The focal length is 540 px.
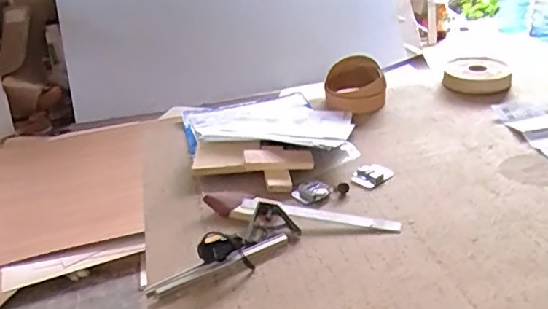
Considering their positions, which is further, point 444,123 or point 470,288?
point 444,123

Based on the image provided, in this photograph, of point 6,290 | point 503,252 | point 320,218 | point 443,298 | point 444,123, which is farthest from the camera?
point 6,290

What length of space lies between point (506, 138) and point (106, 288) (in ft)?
5.395

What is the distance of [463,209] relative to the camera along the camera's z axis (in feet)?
3.443

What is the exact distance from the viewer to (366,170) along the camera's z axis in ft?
3.939

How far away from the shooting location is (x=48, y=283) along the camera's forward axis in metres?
2.210

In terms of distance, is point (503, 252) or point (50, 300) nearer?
point (503, 252)

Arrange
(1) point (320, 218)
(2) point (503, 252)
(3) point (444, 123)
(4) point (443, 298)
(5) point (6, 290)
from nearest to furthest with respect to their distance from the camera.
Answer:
1. (4) point (443, 298)
2. (2) point (503, 252)
3. (1) point (320, 218)
4. (3) point (444, 123)
5. (5) point (6, 290)

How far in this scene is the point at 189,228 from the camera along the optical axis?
105.2 cm

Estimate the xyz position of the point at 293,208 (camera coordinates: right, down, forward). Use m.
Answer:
(0.038, 0.106, 1.072)

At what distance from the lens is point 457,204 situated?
3.494 feet

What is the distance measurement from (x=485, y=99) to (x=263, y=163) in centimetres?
70.0

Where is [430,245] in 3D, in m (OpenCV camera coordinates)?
(0.275, 0.161, 0.957)

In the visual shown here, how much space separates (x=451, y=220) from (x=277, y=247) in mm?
332

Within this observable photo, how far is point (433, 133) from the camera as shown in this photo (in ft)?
4.452

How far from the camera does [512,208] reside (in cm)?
104.6

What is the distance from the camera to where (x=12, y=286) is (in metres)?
2.145

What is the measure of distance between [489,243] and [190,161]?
2.174 feet

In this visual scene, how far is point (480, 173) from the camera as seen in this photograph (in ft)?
3.833

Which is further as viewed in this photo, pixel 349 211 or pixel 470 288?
pixel 349 211

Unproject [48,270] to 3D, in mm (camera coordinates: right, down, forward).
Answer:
(-910, 469, 2190)

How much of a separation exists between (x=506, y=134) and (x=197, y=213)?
2.559 feet

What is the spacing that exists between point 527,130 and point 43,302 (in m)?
1.857
